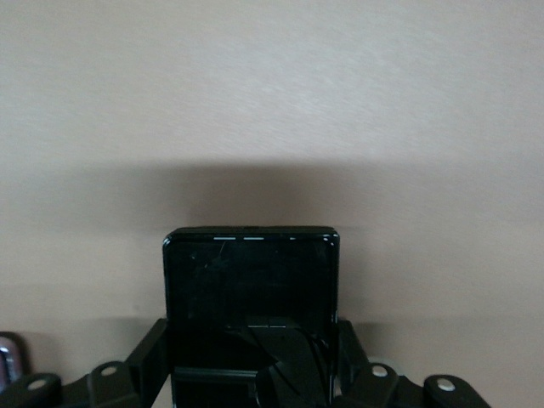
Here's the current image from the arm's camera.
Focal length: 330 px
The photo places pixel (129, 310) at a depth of 15 cm.
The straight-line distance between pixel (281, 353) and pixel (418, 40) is 14 cm.
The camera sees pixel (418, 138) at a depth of 13 cm.
